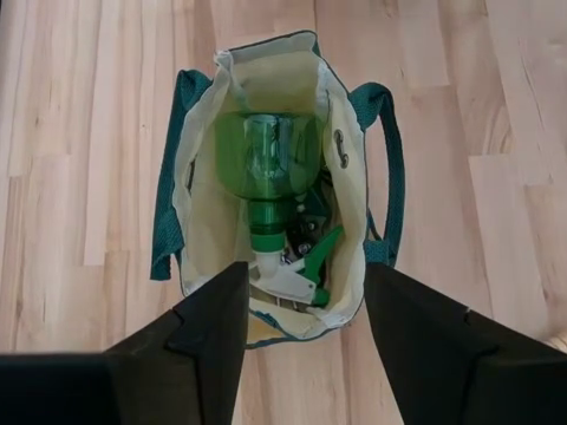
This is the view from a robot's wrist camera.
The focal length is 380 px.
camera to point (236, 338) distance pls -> 3.5 inches.
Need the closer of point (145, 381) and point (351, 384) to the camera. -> Point (145, 381).
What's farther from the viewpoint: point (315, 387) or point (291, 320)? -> Point (315, 387).
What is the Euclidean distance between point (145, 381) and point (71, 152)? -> 17.3 inches.
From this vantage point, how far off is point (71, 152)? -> 16.3 inches.
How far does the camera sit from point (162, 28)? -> 17.4 inches.
